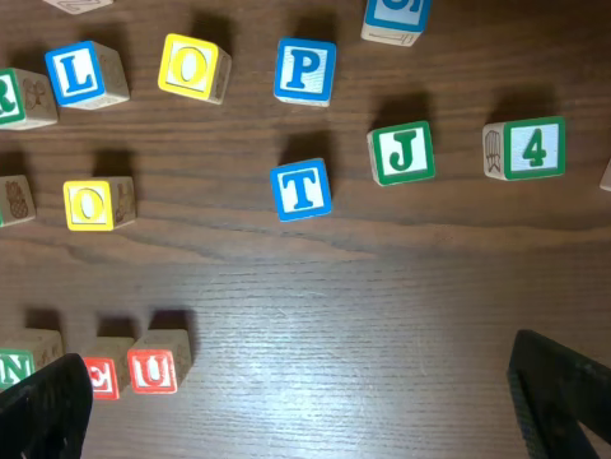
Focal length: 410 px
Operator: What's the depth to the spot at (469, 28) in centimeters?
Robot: About 23.3 cm.
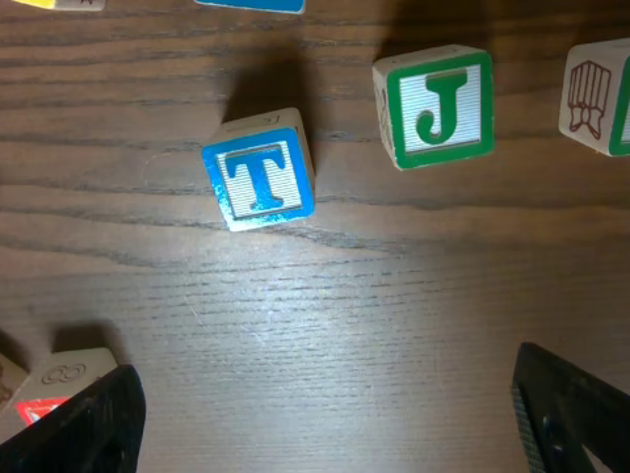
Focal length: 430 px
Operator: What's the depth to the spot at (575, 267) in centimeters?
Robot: About 18.3 cm.
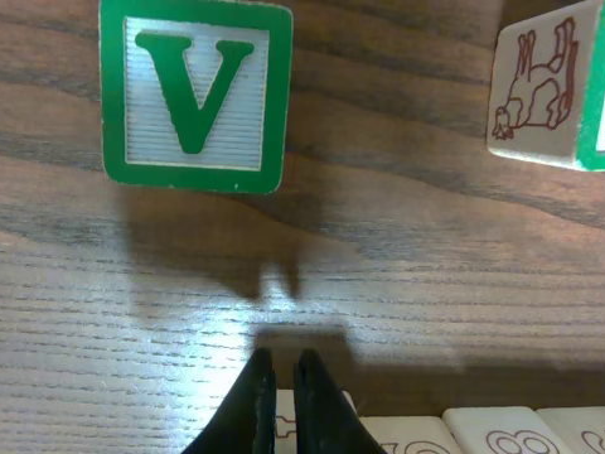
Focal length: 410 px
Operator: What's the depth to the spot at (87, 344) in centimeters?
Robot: About 10.6 cm.
